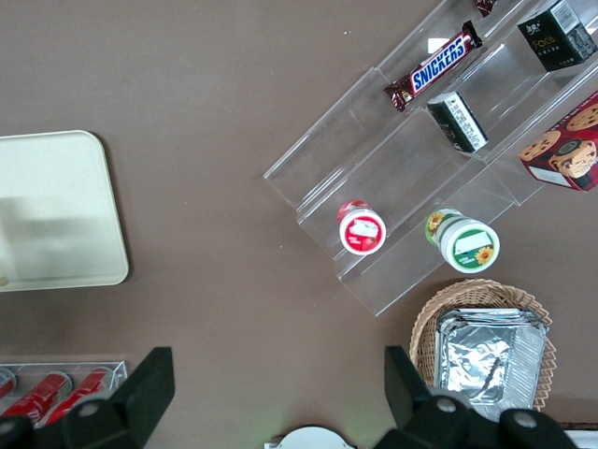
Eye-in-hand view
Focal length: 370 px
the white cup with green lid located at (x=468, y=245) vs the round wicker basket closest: the white cup with green lid
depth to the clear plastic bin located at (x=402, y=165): 57.7 cm
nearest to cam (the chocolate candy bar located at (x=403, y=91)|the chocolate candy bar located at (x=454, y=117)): the chocolate candy bar located at (x=454, y=117)
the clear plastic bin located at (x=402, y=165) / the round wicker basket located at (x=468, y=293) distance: 24.2 cm
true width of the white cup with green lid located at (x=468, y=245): 5.0 cm
